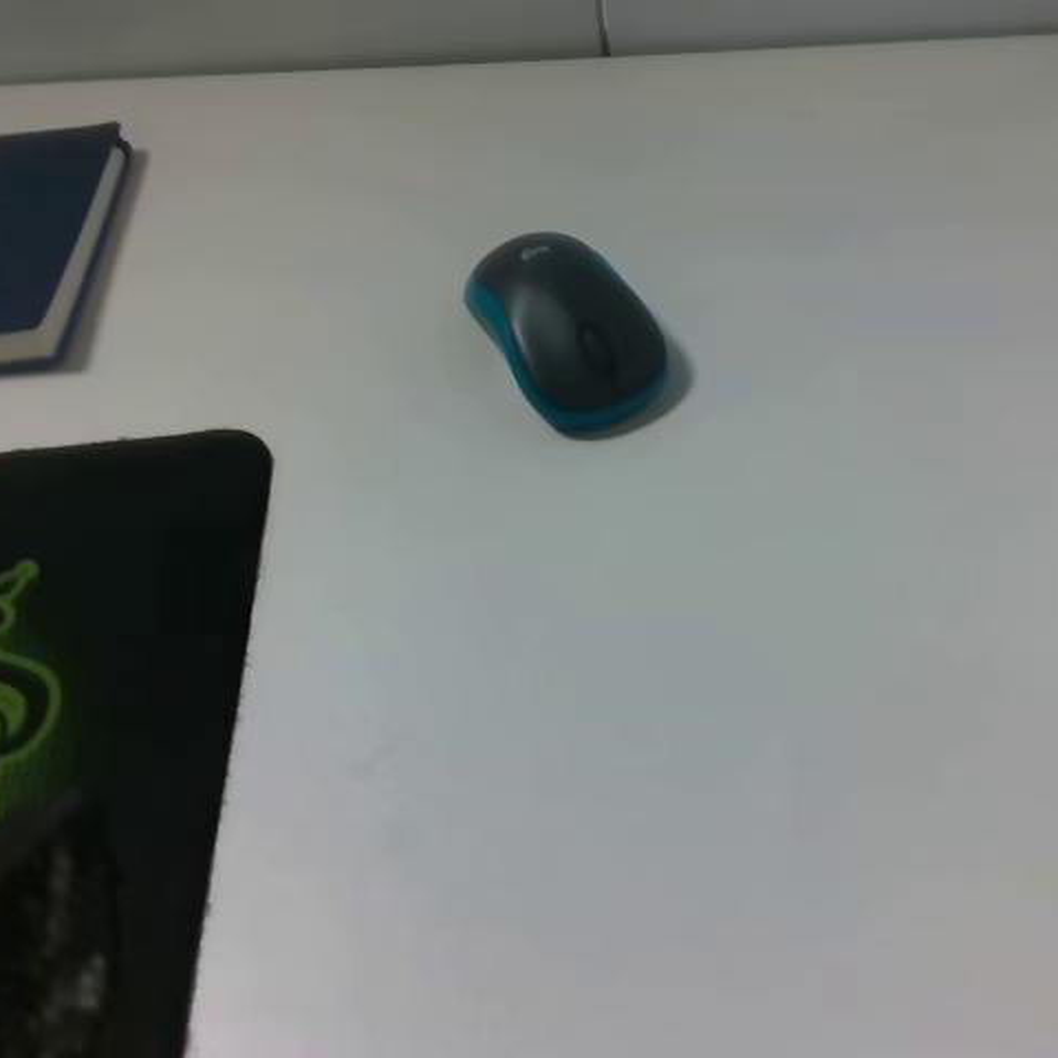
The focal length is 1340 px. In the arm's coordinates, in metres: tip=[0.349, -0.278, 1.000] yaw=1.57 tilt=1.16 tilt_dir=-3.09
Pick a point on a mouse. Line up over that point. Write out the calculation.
Mouse: pixel (569, 333)
Where the gripper would land: below the picture
Offset right in the picture ≈ -0.017 m
Offset up in the picture ≈ 0.331 m
Picture right, in the arm's axes = (cos(yaw), sin(yaw)) = (cos(1.57), sin(1.57)) = (0.001, 1.000)
Picture up, in the arm's axes = (-sin(yaw), cos(yaw)) = (-1.000, 0.001)
Move = offset right × picture right + offset up × picture up = -0.017 × (0.001, 1.000) + 0.331 × (-1.000, 0.001) = (-0.331, -0.017) m
New position = tip + move = (0.349, -0.278) + (-0.331, -0.017) = (0.018, -0.295) m
Length of the move = √((-0.331)² + (-0.017)²) = 0.331 m
Lined up already (within 0.02 m)? 0.331 ≥ 0.02, so no
